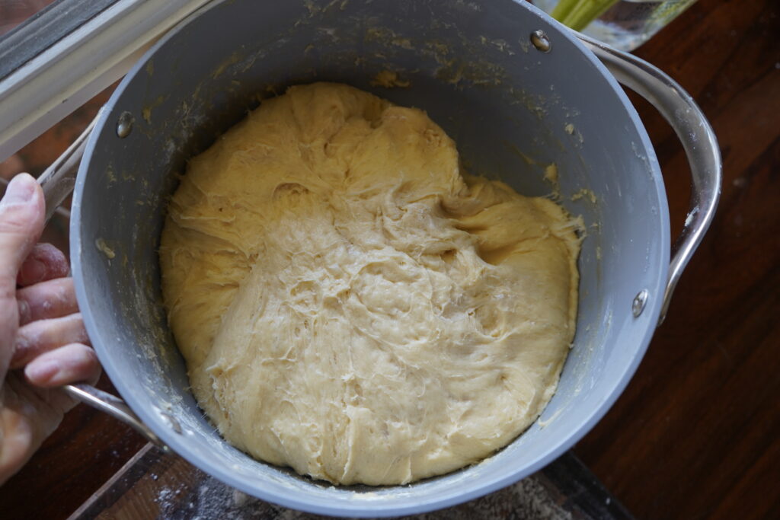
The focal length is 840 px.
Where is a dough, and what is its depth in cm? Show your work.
Position in the image: (362, 291)
Edges: (182, 186), (547, 397)
Size in the image = sqrt((547 - 182)**2 + (397 - 186)**2) = 422 px
Physical size ~ 21.0 cm
Depth = focal length * physical size / size in the image = 840 * 21.0 / 422 = 41.8 cm
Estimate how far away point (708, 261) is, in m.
0.501
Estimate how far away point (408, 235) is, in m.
0.424
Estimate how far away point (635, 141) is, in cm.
37.0
